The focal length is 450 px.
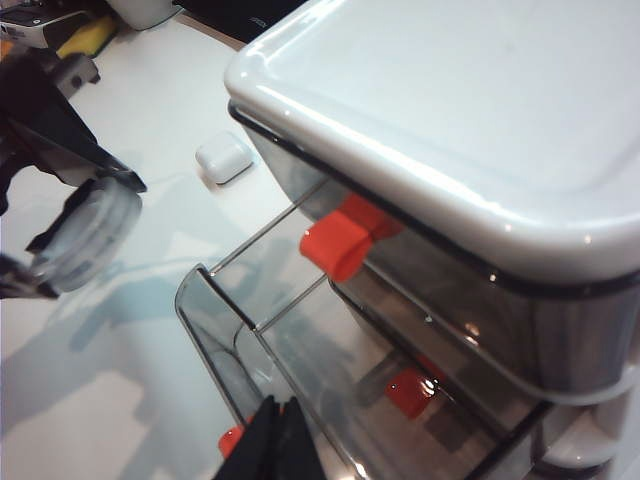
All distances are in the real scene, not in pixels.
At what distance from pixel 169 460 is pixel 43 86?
19.8 cm

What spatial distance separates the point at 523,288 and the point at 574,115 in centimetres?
3.2

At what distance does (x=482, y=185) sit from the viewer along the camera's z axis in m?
0.075

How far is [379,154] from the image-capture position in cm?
9.0

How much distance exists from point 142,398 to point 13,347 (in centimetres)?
15.5

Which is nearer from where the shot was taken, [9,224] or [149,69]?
[9,224]

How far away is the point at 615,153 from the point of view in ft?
0.232

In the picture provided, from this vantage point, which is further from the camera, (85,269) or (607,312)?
(85,269)

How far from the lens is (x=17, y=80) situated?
7.93 inches

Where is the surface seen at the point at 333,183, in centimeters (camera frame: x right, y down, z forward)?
(0.2, -1.4, 11.3)

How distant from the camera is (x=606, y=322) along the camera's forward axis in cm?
7.5

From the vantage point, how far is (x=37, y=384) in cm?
32.0

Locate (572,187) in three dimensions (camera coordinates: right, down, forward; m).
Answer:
(0.037, -0.008, 0.069)

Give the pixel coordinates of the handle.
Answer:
[232,440]

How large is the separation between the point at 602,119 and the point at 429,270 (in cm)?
4.5

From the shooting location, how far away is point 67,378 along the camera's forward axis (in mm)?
313

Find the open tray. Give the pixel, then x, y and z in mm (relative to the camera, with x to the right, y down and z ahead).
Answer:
[329,370], at (2, 71, 244)

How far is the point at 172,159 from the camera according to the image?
0.460 m

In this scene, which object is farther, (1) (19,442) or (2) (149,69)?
(2) (149,69)
